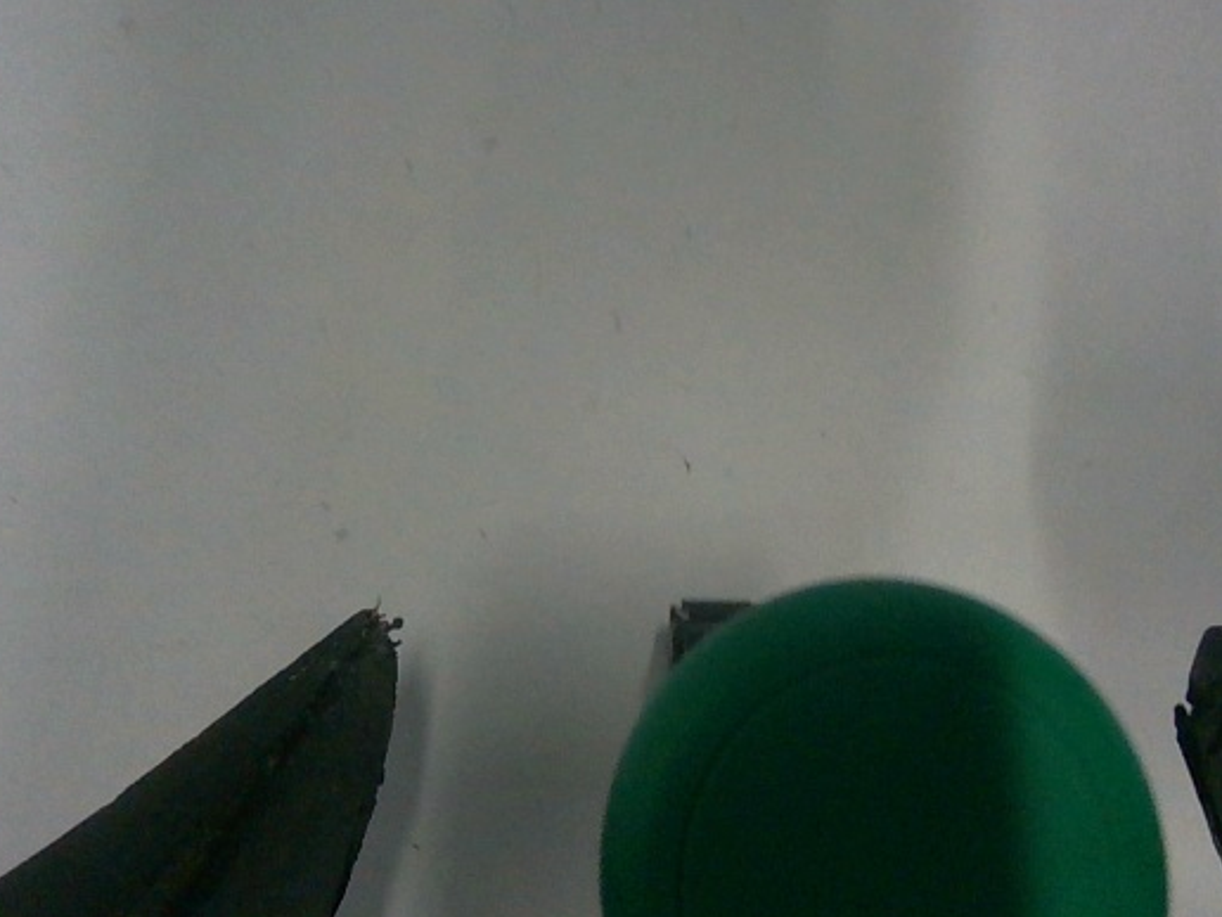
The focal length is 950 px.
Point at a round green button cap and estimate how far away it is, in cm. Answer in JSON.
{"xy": [870, 787], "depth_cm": 6.7}
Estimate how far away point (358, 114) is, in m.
0.148
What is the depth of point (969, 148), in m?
0.157
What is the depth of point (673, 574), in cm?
13.6
